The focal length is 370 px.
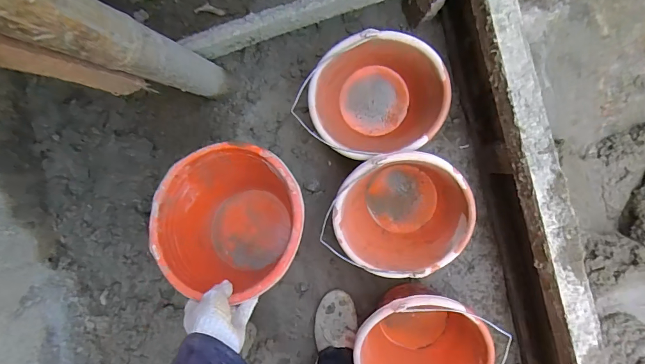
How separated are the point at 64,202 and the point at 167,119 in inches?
11.51

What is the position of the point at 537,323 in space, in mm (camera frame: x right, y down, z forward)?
(445, 293, 775)

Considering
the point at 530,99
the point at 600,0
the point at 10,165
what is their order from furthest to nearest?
the point at 600,0
the point at 10,165
the point at 530,99

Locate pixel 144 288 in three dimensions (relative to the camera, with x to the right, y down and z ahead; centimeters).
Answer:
(-41.3, 24.6, 87.3)

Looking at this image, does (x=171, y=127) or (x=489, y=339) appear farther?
(x=171, y=127)

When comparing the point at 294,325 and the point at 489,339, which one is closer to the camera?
the point at 489,339

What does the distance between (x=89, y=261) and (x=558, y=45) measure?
1.163 meters

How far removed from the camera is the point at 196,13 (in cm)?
84.2

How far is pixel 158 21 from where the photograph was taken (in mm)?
846

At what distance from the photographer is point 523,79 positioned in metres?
0.580

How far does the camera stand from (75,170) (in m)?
0.842

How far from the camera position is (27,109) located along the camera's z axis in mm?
819

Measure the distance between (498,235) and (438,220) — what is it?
0.418ft

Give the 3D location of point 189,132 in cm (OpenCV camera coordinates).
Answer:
(-30.5, -11.4, 86.0)

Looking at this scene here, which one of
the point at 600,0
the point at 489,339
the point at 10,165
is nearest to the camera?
the point at 489,339

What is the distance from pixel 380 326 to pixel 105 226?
2.196ft

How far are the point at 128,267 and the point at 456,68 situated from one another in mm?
862

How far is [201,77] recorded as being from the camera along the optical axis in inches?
27.28

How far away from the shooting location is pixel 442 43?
0.822m

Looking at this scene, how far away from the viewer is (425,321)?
85.8 centimetres

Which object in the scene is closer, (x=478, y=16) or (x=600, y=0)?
(x=478, y=16)

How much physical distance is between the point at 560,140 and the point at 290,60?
0.625m

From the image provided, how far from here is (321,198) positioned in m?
0.863
